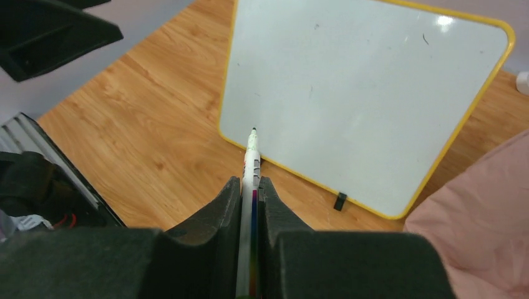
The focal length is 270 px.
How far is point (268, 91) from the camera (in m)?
0.43
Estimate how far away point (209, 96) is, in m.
0.60
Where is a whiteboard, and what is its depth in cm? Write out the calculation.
Location: (359, 74)
Opposite edges: (226, 77), (463, 123)
Apparent size = √((463 - 226)² + (123 - 77)²) = 241 px
True size ≈ 34.2 cm
Depth = focal length · true size / apparent size = 270 · 34.2 / 241 = 38.3 cm
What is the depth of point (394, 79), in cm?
33.4
